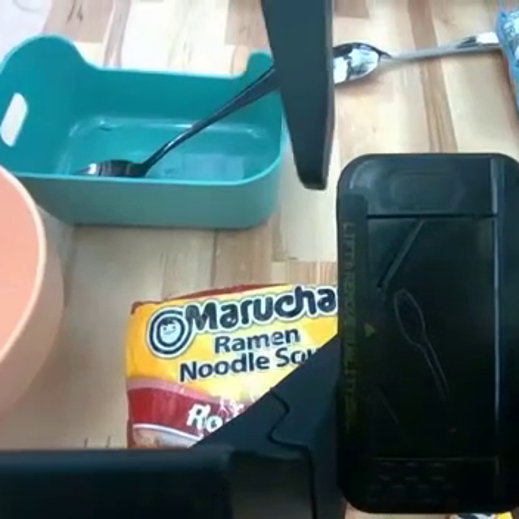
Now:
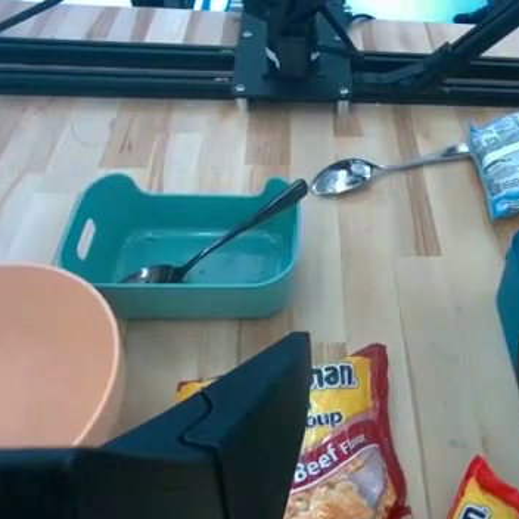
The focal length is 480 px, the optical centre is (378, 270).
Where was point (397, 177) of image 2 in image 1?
[409, 68]
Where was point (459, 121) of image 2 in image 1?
[485, 6]
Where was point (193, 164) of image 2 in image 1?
[160, 41]
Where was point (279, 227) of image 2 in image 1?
[265, 121]
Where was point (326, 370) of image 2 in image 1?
[319, 294]
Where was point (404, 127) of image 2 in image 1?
[420, 9]
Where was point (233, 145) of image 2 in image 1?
[210, 20]
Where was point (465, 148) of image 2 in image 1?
[492, 37]
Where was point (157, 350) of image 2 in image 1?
[111, 263]
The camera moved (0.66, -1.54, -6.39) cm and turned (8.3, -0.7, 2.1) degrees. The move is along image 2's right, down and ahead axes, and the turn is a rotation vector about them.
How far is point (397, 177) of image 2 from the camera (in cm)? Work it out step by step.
In image 1: (409, 68)
Lens distortion: small
Corrected for the turn = (409, 68) rotated by (-8.3, 0.7, -2.1) degrees = (407, 144)
Parallax in y = 144 − 177 = -33 px
Pixels from centre = 144 − 270 = -126 px
Depth = (focal length × move down − pixels from centre × move ahead) ÷ parallax = (480 × (-1.54) − (-126) × (-6.39)) ÷ (-33) = (-739.2 − 805.14) ÷ (-33) = -1544.34 ÷ (-33) = 46.8 cm
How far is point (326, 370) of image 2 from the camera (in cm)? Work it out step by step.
In image 1: (319, 294)
Lens distortion: small
Corrected for the turn = (319, 294) rotated by (-8.3, 0.7, -2.1) degrees = (326, 367)
Parallax in y = 367 − 370 = -3 px, too small to triangulate
Estimated depth ≈ 28.1 cm
